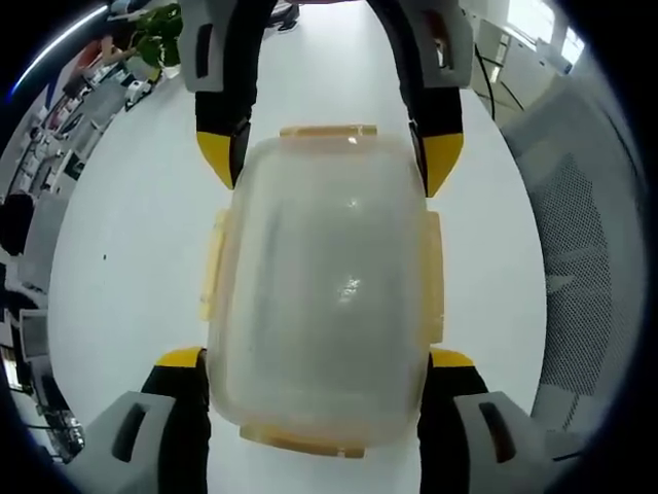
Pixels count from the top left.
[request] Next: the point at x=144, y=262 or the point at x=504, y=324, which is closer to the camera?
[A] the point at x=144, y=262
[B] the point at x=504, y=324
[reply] B
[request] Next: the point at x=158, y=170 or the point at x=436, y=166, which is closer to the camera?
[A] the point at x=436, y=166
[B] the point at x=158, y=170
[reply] A
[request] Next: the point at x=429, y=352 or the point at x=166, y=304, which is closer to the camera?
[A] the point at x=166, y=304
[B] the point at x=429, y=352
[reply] B
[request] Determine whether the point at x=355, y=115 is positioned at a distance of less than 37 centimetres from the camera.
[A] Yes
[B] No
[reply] A
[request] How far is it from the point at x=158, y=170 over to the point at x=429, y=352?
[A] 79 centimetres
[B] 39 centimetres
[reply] B
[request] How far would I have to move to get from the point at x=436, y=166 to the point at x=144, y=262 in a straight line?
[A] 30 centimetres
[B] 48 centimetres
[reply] A
